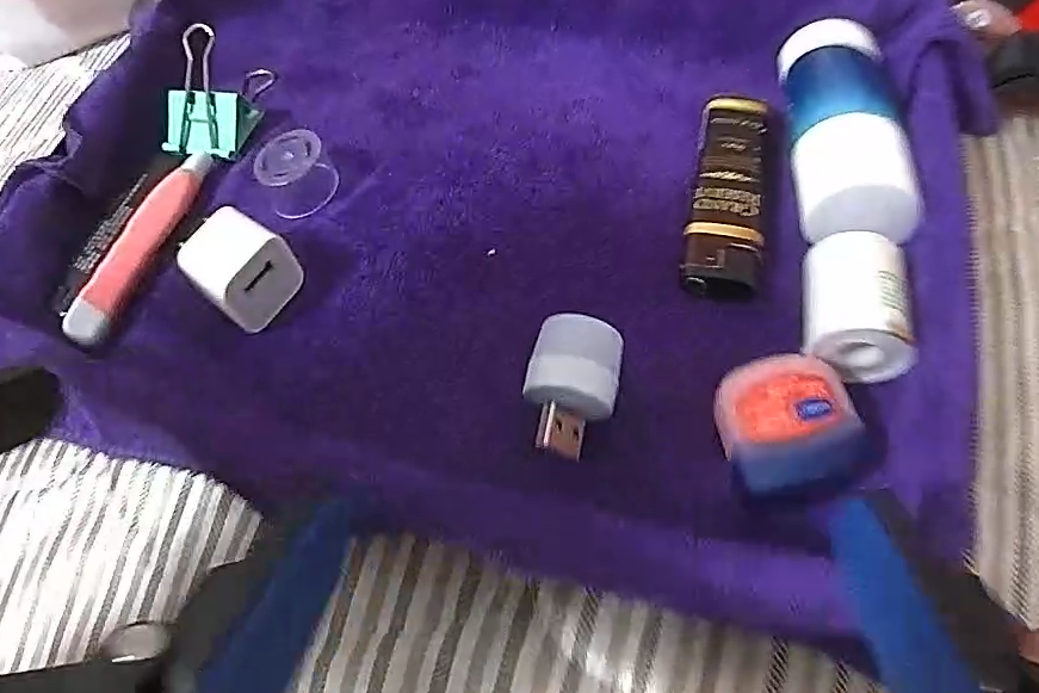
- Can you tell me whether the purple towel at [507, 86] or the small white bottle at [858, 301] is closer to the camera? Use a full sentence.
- Between the purple towel at [507, 86] and the small white bottle at [858, 301], the one that comes first in depth is the small white bottle.
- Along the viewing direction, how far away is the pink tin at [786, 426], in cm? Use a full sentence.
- In this image, the depth of the pink tin at [786, 426] is roughly 16.8 cm.
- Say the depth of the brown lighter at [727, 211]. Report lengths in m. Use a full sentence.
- The brown lighter at [727, 211] sits 0.217 m from the camera.
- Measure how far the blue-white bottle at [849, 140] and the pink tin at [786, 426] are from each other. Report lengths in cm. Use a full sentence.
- The distance separating the blue-white bottle at [849, 140] and the pink tin at [786, 426] is roughly 8.5 cm.
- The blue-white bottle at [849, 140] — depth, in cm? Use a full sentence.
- From where the picture was taken, the blue-white bottle at [849, 140] is about 19.7 cm away.
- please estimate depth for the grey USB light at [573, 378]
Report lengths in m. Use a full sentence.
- Measured from the camera, the grey USB light at [573, 378] is 0.180 m away.
